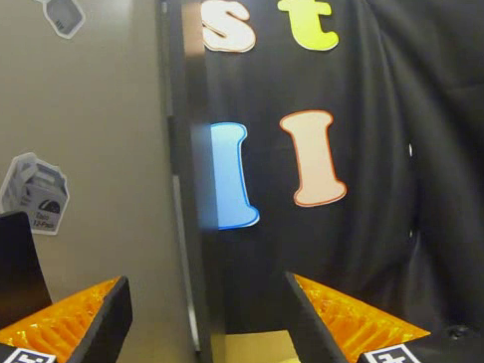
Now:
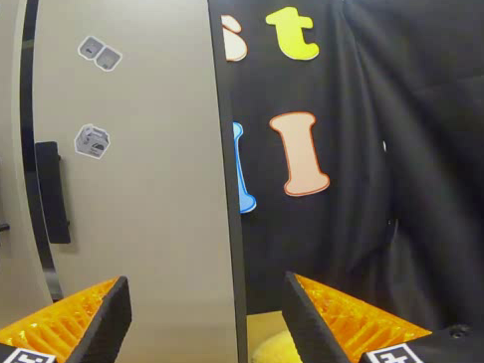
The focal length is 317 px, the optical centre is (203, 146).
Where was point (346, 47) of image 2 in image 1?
[369, 36]
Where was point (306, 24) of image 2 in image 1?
[323, 10]
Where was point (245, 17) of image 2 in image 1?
[254, 3]
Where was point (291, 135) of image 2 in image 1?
[303, 137]
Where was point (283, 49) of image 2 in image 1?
[297, 38]
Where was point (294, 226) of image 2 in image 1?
[303, 240]
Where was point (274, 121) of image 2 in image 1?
[284, 121]
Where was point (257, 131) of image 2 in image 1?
[264, 132]
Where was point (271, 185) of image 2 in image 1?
[278, 194]
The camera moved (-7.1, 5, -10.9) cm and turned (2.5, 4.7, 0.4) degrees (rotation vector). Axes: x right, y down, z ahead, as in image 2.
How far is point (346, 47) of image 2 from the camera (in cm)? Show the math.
Match in image 1: (369, 36)
Lens distortion: too large to triangulate
Depth ≈ 117.8 cm
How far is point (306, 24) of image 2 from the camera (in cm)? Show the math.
Match in image 1: (323, 10)
Lens distortion: too large to triangulate
Depth ≈ 118.7 cm
